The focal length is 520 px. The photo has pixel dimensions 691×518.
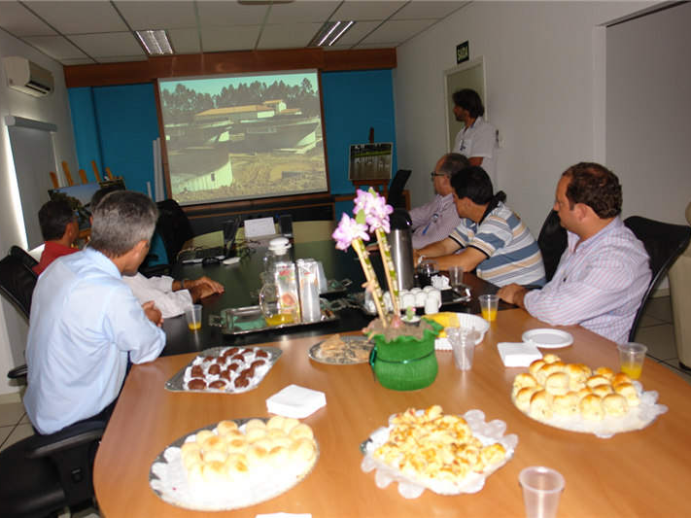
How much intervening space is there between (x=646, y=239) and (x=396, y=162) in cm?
634

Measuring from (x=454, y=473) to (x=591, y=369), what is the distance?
0.66 m

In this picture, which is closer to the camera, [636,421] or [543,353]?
[636,421]

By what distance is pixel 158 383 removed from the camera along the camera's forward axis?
61.2 inches

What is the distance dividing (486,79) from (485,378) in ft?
14.7

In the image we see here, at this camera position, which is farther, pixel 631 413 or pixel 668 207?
pixel 668 207

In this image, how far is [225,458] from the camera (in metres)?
1.05

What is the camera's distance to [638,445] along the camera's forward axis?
1.09 m

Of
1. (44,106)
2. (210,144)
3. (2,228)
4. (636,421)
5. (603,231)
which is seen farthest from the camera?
(210,144)

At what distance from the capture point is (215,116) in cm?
712

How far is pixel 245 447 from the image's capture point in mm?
1069

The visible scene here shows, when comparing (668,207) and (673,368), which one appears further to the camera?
(668,207)

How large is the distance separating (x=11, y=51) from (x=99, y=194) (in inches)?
109

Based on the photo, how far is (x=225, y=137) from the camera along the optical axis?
723cm

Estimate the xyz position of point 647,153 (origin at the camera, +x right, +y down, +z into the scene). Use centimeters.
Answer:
(241, -85, 420)

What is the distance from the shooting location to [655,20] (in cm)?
407

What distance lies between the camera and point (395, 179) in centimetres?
681

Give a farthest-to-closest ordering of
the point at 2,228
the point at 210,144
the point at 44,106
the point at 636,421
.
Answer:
the point at 210,144 > the point at 44,106 > the point at 2,228 > the point at 636,421

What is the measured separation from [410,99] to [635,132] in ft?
12.1

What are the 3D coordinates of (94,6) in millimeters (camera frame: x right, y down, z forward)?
(-2100, -2115, 4307)

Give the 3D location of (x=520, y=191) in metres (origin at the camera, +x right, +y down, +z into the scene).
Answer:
(1.64, -0.63, 4.90)

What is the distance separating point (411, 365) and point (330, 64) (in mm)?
6742

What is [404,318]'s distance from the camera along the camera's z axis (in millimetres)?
1401
